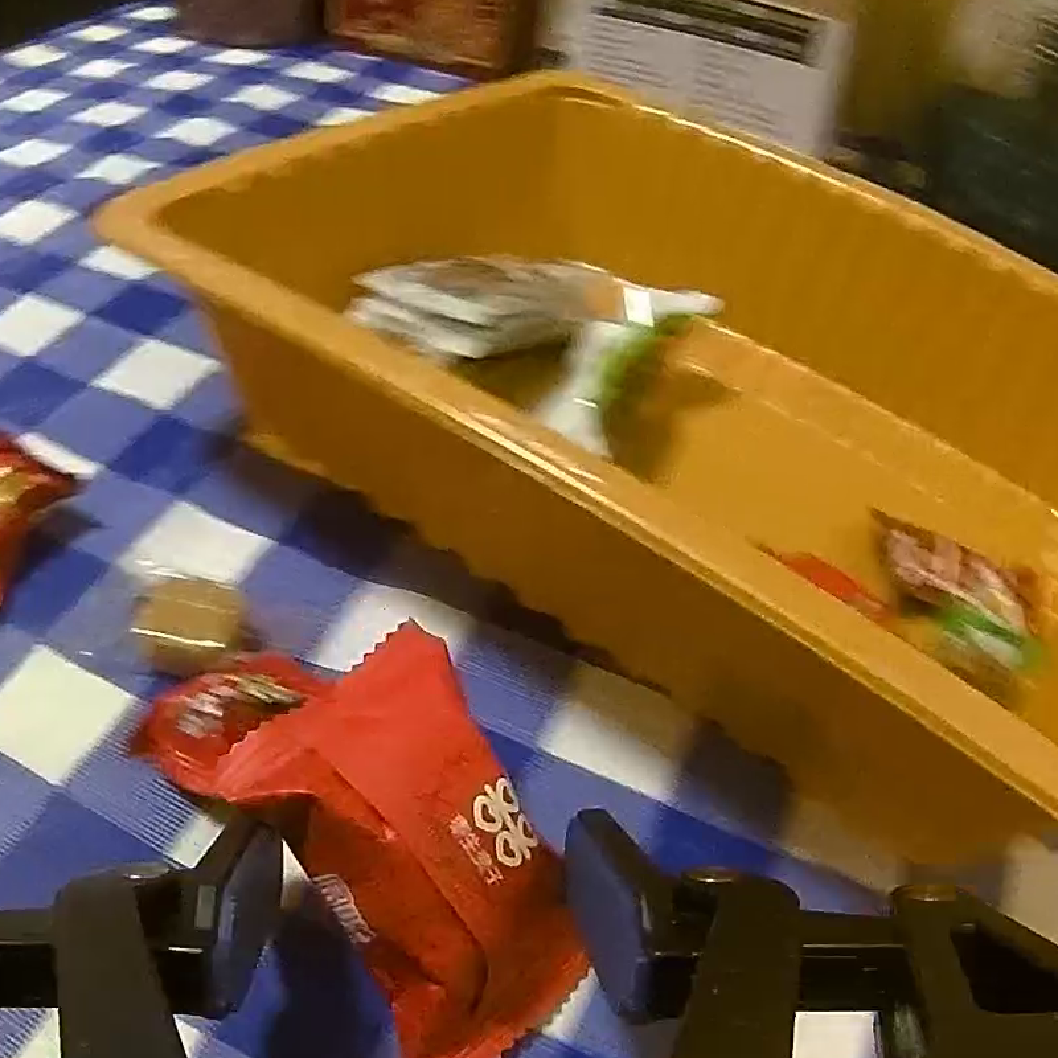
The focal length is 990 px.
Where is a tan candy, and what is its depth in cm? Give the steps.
Pixel: (191, 615)
Edges: (133, 637), (247, 608)
Size in the image = √((247 - 133)² + (637 - 608)²) = 118 px
Physical size ≈ 2.6 cm
Depth = focal length · physical size / size in the image = 990 · 2.6 / 118 = 21.8 cm
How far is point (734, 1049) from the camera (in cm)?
6.4
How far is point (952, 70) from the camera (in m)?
0.405
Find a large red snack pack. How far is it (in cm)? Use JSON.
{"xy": [415, 831], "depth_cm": 13.2}
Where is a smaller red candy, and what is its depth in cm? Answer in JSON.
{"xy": [217, 712], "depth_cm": 18.7}
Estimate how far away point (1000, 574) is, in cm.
23.5
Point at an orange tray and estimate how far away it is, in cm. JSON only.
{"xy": [693, 632], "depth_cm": 18.8}
